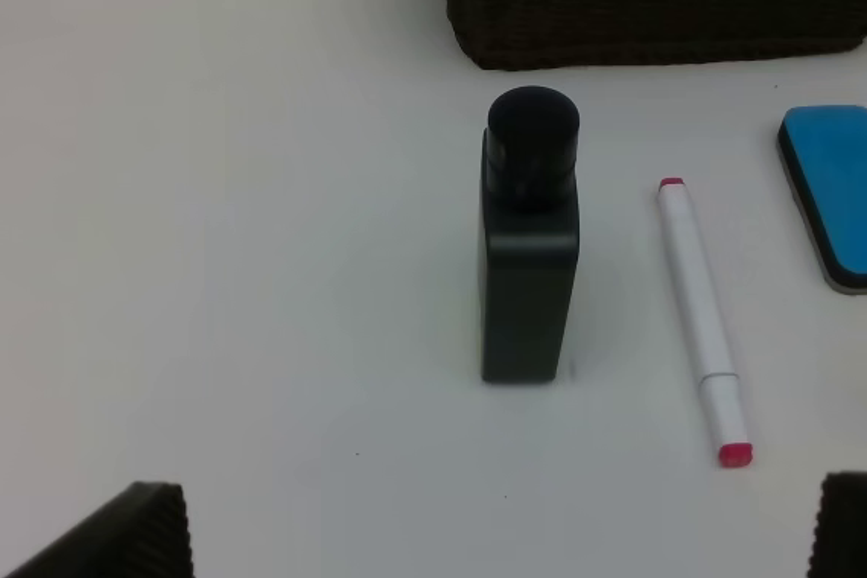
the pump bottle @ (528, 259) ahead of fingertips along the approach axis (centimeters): 20.7
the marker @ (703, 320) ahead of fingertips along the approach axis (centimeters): 27.7
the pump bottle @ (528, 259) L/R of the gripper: right
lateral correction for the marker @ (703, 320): right
